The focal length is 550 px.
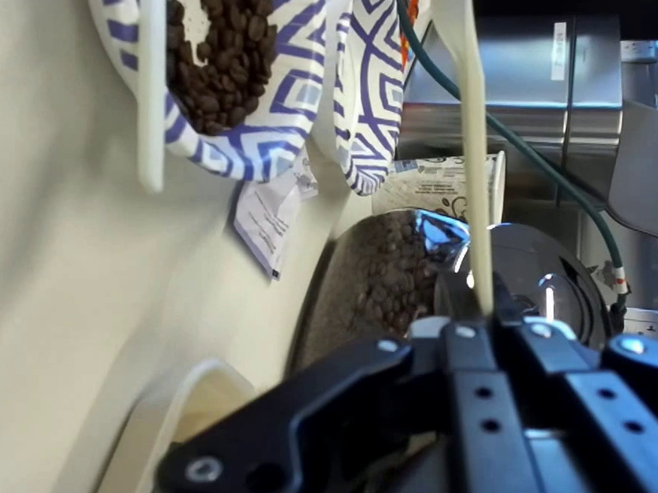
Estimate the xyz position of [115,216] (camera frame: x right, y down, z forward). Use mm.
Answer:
(-78, -11, 209)

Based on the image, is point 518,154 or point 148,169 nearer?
point 148,169

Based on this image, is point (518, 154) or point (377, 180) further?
point (518, 154)

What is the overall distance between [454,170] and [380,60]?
12.0 centimetres

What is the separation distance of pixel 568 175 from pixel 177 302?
0.422 meters

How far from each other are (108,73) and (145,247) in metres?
0.067

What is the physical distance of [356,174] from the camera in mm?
351

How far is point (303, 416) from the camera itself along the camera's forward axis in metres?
0.097

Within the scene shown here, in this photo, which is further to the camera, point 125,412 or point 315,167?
point 315,167

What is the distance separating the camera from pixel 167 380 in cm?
24.8

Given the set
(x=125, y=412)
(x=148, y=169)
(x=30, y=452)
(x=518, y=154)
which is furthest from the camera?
(x=518, y=154)

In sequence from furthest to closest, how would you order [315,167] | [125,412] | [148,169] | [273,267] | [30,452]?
[315,167], [273,267], [125,412], [30,452], [148,169]

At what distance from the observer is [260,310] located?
0.323 meters

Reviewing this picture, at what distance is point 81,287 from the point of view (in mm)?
198

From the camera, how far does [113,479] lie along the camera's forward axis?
8.22 inches

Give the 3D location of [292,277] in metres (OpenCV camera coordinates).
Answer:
(-0.024, 0.020, 0.362)

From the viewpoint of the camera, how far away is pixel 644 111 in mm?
678

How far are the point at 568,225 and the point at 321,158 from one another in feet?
1.149

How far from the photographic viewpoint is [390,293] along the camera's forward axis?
1.102ft

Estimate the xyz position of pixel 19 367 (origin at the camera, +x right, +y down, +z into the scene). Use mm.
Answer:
(-95, 38, 178)

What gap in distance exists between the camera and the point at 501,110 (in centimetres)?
53.0

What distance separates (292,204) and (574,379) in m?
0.241

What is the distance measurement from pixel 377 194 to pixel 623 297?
0.299 m
